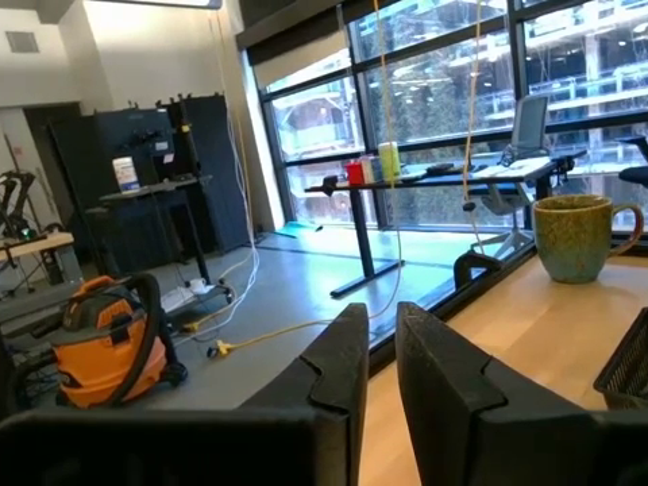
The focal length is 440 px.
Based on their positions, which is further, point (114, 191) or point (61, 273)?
point (114, 191)

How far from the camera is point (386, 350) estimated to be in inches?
3.01

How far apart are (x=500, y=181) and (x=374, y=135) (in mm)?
2053

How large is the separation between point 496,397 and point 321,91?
173.47 inches

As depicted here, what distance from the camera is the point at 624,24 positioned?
2511 millimetres

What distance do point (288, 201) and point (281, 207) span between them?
0.332ft

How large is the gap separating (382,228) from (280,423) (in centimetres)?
404.1

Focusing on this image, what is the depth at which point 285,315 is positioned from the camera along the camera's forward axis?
2.659 meters

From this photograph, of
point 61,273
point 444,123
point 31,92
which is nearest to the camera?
point 61,273

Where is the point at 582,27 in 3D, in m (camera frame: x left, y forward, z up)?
(-1.629, 2.660, 1.355)

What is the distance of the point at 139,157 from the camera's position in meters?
3.724

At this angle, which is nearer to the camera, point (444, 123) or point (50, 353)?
point (50, 353)

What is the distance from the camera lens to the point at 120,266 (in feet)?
11.887

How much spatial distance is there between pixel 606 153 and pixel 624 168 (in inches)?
5.59

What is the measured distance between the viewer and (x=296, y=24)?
13.260ft

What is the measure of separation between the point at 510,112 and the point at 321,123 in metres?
1.840

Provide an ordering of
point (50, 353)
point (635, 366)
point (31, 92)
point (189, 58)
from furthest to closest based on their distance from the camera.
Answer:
point (189, 58)
point (31, 92)
point (50, 353)
point (635, 366)

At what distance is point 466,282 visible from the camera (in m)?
0.726

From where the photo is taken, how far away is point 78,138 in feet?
11.779

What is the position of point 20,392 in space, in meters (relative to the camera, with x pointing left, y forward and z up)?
(1.214, 1.781, -0.600)

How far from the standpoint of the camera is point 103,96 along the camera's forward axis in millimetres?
3968

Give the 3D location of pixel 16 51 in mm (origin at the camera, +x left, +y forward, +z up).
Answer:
(2695, 3934, 1679)

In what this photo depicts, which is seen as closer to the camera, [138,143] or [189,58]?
[138,143]
